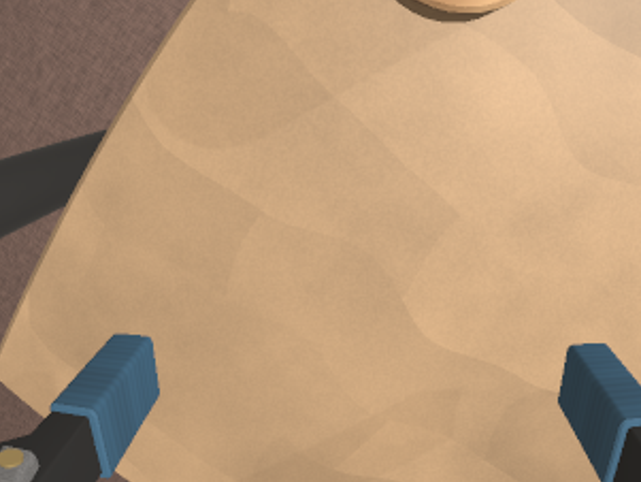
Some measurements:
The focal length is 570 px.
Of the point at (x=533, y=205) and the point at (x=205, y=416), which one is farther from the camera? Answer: point at (x=205, y=416)
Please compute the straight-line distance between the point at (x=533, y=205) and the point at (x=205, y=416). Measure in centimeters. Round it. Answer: 11
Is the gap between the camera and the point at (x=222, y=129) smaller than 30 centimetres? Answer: Yes
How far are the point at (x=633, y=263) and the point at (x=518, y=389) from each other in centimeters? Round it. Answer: 4
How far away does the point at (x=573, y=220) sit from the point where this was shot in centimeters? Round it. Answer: 13
